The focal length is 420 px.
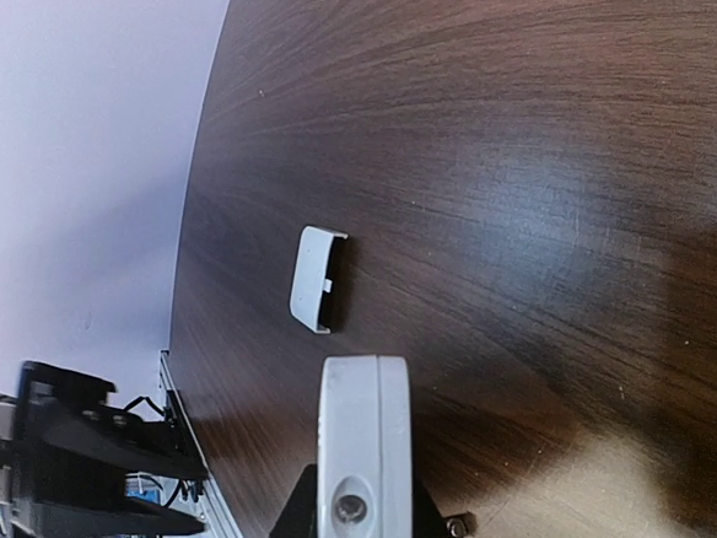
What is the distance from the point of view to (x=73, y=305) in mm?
574

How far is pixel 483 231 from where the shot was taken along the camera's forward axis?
0.487ft

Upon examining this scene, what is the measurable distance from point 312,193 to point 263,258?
81 mm

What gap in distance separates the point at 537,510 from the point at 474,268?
9.1 centimetres

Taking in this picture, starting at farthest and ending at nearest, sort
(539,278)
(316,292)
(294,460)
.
(294,460) → (316,292) → (539,278)

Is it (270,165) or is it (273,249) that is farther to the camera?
(270,165)

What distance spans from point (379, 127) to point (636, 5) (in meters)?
0.136

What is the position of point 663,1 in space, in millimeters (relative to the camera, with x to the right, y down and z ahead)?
(96, -83, 87)

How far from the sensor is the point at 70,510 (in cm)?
12.9

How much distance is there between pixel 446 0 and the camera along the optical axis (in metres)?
0.167

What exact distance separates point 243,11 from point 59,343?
597 mm

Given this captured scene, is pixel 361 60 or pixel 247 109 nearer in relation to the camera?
pixel 361 60

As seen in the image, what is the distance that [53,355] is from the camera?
1.862 feet

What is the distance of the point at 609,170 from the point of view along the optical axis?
0.108 metres

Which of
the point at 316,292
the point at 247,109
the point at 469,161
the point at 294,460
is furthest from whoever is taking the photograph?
the point at 247,109

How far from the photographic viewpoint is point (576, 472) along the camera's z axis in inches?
4.24

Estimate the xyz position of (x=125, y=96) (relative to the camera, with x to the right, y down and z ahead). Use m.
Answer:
(-0.369, -0.272, 0.550)

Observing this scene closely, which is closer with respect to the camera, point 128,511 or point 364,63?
point 128,511

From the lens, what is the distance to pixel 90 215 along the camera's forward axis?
561 millimetres

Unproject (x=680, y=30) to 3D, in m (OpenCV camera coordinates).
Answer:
(0.097, -0.071, 0.084)

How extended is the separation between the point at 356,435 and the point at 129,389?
75.0 cm

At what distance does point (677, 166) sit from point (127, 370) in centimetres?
77.9

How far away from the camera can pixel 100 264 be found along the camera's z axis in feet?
1.924
